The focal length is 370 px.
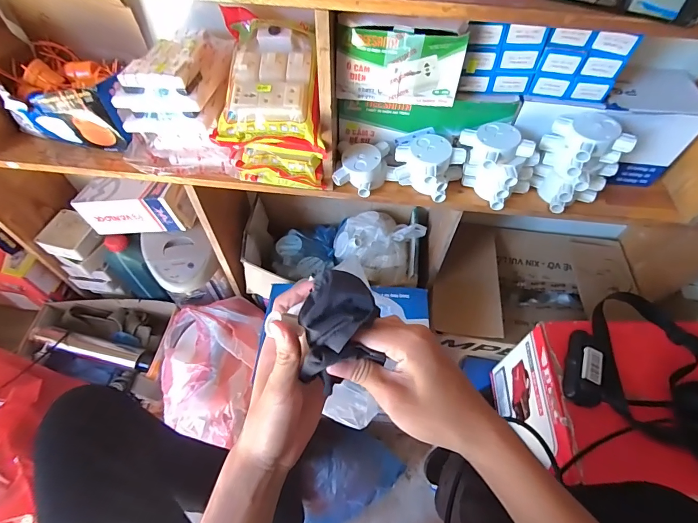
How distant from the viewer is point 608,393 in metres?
0.536

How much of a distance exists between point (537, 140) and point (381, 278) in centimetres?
42.9

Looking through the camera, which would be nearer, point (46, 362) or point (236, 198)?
point (236, 198)

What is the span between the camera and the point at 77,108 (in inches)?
23.46

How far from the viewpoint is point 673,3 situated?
356 mm

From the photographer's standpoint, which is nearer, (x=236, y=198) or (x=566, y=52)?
(x=566, y=52)

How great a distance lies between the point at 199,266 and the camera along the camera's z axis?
2.780 ft

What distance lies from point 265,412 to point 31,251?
974 millimetres

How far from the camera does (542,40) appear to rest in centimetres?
47.9

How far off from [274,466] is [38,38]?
0.841 meters

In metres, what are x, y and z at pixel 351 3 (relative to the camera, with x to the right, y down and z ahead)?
(0.003, -0.281, 0.393)

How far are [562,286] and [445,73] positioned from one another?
665 mm

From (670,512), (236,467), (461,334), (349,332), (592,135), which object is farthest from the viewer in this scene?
(461,334)

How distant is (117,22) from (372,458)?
989mm

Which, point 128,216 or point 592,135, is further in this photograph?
point 128,216

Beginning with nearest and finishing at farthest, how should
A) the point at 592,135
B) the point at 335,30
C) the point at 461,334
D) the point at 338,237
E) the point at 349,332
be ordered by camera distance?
the point at 349,332, the point at 335,30, the point at 592,135, the point at 461,334, the point at 338,237

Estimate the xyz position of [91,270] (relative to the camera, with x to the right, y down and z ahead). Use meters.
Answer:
(-0.667, 0.022, 0.973)

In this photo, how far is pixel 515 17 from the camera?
394mm

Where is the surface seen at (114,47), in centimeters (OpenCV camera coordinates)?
(-42.3, -38.7, 66.2)

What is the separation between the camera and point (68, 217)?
974 millimetres

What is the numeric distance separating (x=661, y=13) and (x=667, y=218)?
0.376 m

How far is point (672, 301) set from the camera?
78.0cm

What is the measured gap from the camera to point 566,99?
54.2 cm
